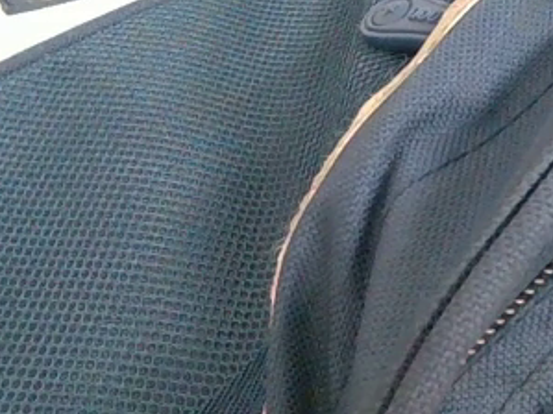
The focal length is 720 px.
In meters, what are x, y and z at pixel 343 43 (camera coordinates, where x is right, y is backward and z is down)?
(0.016, -0.174, -0.039)

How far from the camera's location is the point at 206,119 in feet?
0.551

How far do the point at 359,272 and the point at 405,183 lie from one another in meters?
0.014

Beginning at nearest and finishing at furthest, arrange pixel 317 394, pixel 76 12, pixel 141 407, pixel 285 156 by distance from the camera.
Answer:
pixel 317 394
pixel 141 407
pixel 285 156
pixel 76 12

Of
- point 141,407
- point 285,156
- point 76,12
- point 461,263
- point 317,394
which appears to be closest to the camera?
point 461,263

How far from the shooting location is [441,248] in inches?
3.50

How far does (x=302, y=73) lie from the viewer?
6.91 inches

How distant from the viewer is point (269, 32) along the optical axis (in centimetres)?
18.2

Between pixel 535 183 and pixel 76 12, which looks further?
pixel 76 12

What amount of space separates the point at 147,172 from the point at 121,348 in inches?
1.56

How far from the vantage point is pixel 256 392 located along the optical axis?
13.7cm

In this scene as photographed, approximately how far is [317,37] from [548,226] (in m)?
0.111

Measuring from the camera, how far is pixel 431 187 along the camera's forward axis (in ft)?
0.330

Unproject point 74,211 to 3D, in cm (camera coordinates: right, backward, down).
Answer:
(-4.1, -15.2, 0.1)

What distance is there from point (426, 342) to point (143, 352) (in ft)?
0.246

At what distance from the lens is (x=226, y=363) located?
13.8cm

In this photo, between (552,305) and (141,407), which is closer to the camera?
(552,305)

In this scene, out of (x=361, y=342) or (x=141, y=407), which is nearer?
(x=361, y=342)

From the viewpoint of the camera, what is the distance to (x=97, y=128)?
0.164 metres

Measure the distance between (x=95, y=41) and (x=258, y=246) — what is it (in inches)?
2.64

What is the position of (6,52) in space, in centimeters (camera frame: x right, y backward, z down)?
(-7.1, -20.1, -4.1)

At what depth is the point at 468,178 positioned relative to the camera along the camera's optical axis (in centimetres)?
9.7

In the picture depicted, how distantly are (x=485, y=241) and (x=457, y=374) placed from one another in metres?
0.016
